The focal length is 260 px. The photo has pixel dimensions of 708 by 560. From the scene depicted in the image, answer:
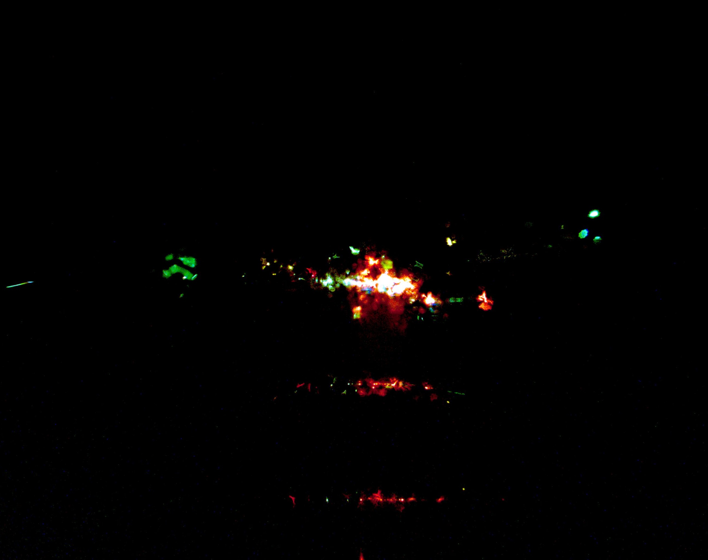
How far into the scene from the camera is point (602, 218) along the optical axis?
1290 centimetres

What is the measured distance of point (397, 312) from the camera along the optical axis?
38.6 ft

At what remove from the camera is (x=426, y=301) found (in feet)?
22.6

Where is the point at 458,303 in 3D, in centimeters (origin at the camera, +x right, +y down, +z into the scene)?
(253, 64, 677)

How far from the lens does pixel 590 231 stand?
1341 cm

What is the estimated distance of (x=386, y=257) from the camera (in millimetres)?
73203

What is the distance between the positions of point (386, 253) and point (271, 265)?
3153cm

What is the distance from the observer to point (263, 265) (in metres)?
66.4

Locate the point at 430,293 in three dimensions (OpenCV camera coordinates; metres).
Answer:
(1.85, 0.39, 6.85)

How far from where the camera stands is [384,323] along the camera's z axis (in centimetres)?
893

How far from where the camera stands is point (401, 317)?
1052 cm

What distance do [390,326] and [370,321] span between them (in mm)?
1088

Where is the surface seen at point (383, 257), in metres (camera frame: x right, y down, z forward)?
(6.84, -5.80, 73.30)

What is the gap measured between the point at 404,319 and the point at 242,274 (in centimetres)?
4861

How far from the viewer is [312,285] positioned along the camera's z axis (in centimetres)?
4297
